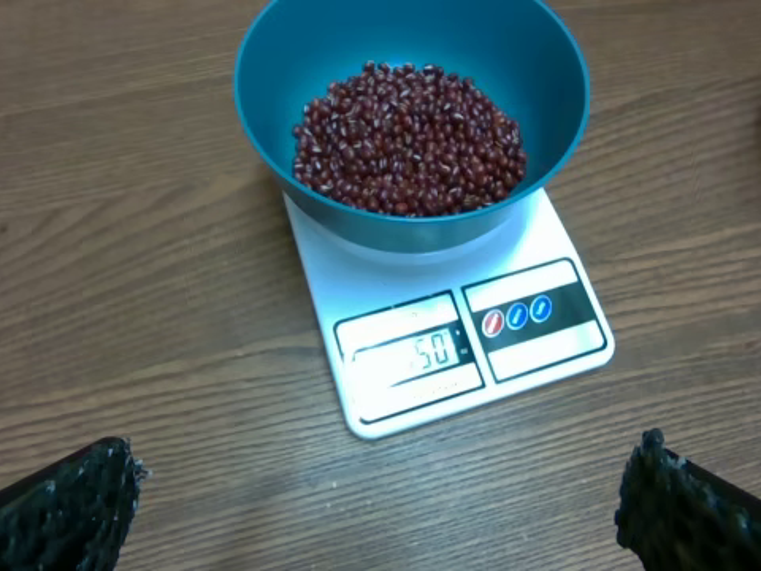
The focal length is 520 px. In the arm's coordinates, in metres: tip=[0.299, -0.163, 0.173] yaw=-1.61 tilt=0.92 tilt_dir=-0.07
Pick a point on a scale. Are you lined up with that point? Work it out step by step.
Scale: pixel (516, 357)
Going straight down, the gripper lands at: (369, 514)
Gap right in the image ~ 0.075 m
Gap up in the image ~ 0.077 m
Image right, in the arm's axes = (cos(yaw), sin(yaw)) = (cos(-1.61), sin(-1.61)) = (-0.039, -0.999)
Image up, in the arm's axes = (-sin(yaw), cos(yaw)) = (0.999, -0.039)
Move = gap right * image right + gap up * image up = 0.075 * (-0.039, -0.999) + 0.077 * (0.999, -0.039) = (0.074, -0.078) m
Target = tip + move = (0.299, -0.163) + (0.074, -0.078) = (0.373, -0.241) m
Length of the move = sqrt(0.074**2 + (-0.078)**2) = 0.108 m
Lined up (within 0.02 m)? 0.108 >= 0.02, so no
